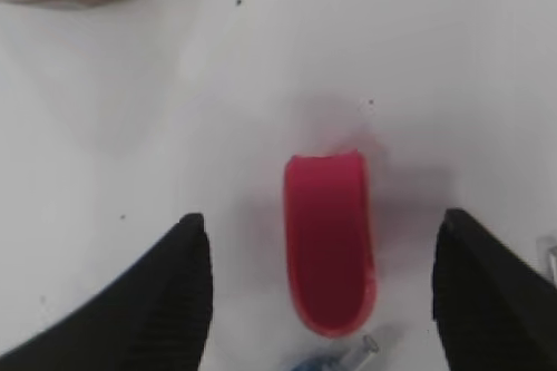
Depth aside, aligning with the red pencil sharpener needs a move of 0.002 meters to the right and 0.005 meters down.
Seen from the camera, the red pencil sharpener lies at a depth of 0.120 meters.
